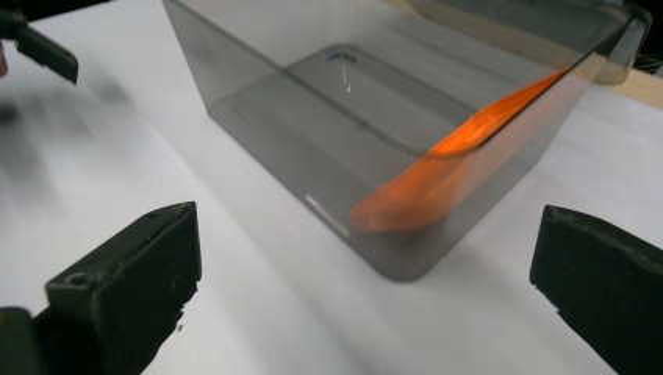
Operator: Taking depth into account, what's the distance between the point at (332, 216) and the point at (604, 35)?
Robot: approx 191 millimeters
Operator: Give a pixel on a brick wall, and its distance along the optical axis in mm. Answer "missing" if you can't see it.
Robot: missing
Operator: What is the true 3D distance from the point at (208, 127) to the point at (279, 50)?
Robot: approx 101 millimeters
Operator: bin wall visible?
Robot: Yep.
